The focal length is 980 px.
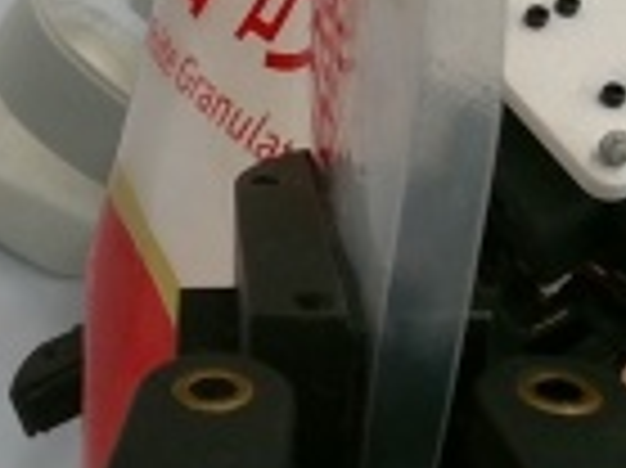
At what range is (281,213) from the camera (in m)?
0.100

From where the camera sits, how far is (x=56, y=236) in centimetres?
30.2

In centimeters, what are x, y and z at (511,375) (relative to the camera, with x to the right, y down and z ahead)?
(1.5, 1.1, 7.9)

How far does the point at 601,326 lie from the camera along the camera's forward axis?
0.199 metres

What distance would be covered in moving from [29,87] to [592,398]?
0.203m

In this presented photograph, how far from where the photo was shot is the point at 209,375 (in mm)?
77

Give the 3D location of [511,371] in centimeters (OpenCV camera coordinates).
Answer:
(1.6, 1.1, 8.0)

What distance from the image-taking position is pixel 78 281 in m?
0.329

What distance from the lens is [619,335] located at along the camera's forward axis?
0.654ft

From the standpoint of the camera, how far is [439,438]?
8.0cm

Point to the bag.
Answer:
[421,137]

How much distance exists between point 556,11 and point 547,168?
29 millimetres

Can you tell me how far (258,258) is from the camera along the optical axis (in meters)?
0.091
